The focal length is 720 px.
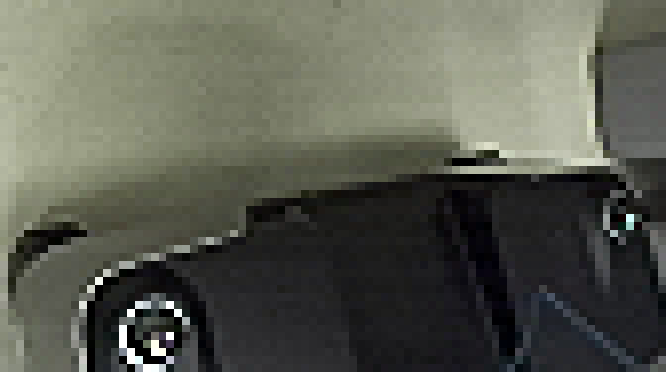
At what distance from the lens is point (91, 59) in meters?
0.80

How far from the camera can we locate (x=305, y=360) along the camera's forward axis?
59.2 centimetres

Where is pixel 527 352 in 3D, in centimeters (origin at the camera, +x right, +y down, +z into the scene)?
(18.2, 15.8, 71.1)

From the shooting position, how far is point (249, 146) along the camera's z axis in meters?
0.90

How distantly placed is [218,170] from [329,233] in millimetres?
248

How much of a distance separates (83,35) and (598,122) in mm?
868

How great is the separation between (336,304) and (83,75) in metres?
0.40

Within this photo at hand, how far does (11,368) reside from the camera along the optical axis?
0.73 metres

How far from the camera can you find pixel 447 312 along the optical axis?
0.72 m

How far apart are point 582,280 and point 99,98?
0.56 m

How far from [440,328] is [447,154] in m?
0.42

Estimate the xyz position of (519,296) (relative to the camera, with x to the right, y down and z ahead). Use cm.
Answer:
(17.9, 10.8, 72.6)

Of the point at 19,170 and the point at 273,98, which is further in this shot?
the point at 273,98

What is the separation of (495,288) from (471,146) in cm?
42.0

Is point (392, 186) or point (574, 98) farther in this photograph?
point (574, 98)

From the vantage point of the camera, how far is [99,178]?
790 millimetres

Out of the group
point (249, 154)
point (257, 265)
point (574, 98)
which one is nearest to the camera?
point (257, 265)

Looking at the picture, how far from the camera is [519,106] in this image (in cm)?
117.8

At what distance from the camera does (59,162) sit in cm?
76.7

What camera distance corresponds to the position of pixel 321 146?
0.96 m

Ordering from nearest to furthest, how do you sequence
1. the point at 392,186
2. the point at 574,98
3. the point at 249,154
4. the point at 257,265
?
the point at 257,265 < the point at 392,186 < the point at 249,154 < the point at 574,98

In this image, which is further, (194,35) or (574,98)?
(574,98)

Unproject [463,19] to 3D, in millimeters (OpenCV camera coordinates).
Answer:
(195, -254, 1117)
